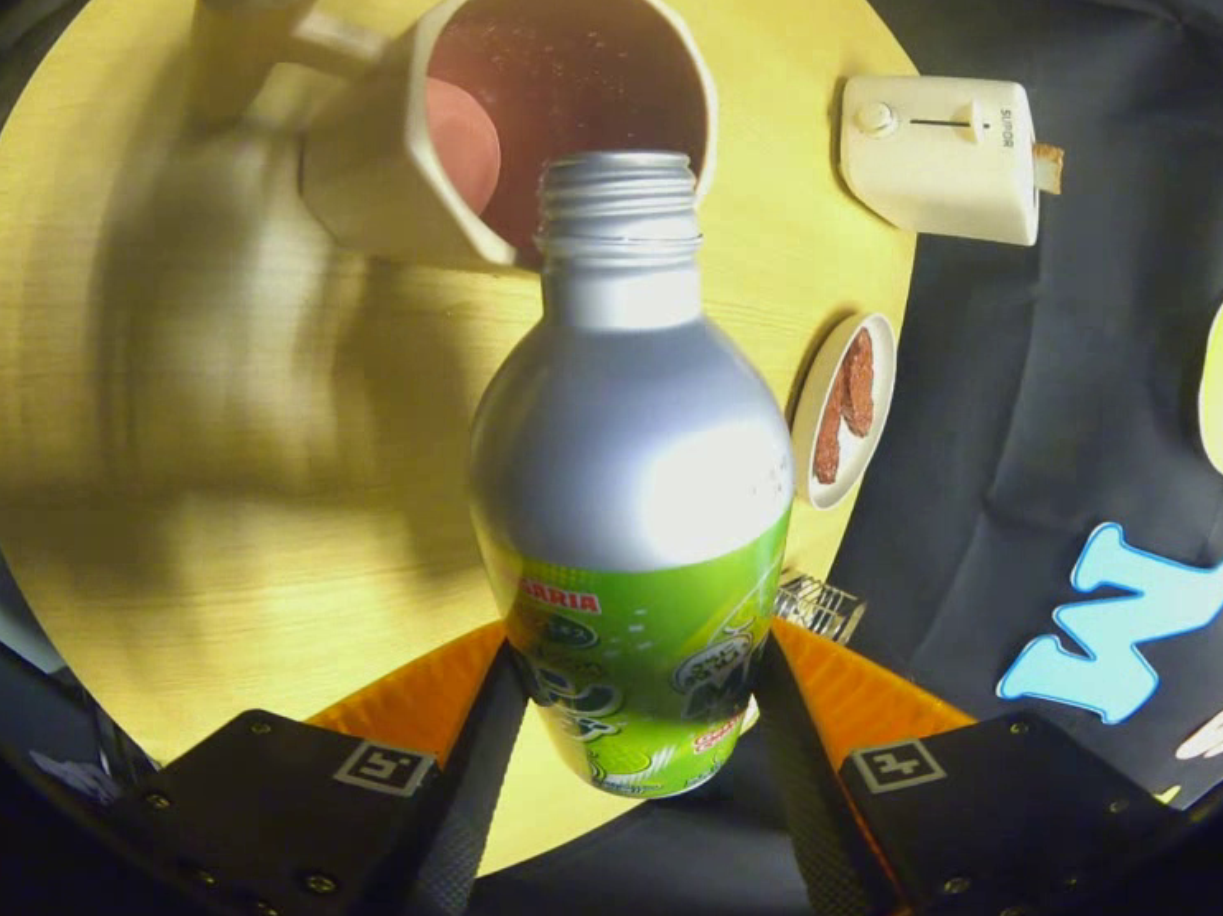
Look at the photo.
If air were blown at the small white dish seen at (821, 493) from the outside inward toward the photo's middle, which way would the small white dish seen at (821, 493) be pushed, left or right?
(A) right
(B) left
B

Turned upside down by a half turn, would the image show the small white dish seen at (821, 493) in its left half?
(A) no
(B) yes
B

